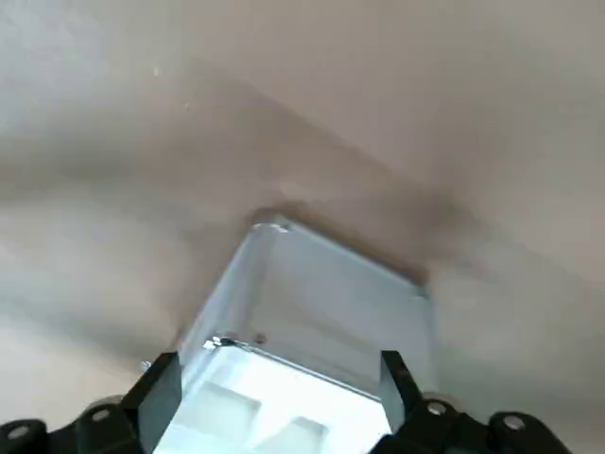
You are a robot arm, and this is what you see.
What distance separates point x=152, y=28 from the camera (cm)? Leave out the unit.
21.0

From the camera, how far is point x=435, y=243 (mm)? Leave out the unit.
280

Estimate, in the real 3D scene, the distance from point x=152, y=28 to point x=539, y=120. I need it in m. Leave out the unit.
0.232

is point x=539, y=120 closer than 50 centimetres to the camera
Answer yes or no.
yes

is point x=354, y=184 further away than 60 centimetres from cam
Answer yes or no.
no

